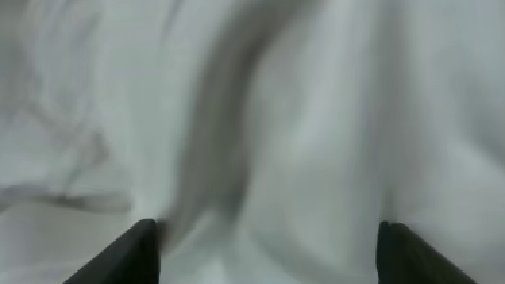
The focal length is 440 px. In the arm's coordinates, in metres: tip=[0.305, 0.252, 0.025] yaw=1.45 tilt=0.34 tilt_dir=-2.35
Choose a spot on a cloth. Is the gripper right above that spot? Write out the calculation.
Cloth: pixel (367, 30)
Where the gripper would land: (302, 191)
Offset right in the image ≈ 0.014 m
Offset up in the image ≈ 0.043 m
Image right, in the arm's axes = (cos(yaw), sin(yaw)) = (cos(1.45), sin(1.45)) = (0.121, 0.993)
Image up, in the arm's axes = (-sin(yaw), cos(yaw)) = (-0.993, 0.121)
Move = offset right * image right + offset up * image up = 0.014 * (0.121, 0.993) + 0.043 * (-0.993, 0.121) = (-0.041, 0.019) m
Goal = tip + move = (0.305, 0.252) + (-0.041, 0.019) = (0.264, 0.271) m
Length of the move = sqrt((-0.041)^2 + 0.019^2) = 0.045 m
Lined up (within 0.02 m)? 0.045 >= 0.02, so no
